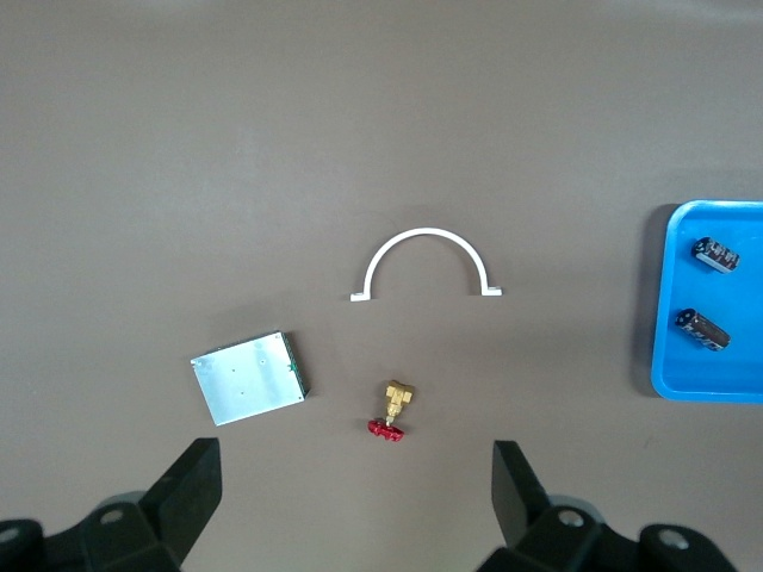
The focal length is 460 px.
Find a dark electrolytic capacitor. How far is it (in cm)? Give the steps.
Pixel: (689, 321)
Edges: (680, 314), (725, 346)
Apparent size = √((725 − 680)² + (346 − 314)²) = 55 px
Real size ≈ 6.8 cm
Depth = focal length × real size ÷ apparent size = 460 × 6.8 ÷ 55 = 56.9 cm
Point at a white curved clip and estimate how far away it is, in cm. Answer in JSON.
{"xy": [489, 291], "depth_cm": 60.2}
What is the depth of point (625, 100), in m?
0.589
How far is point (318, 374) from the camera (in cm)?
65.1
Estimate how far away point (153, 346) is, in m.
0.652
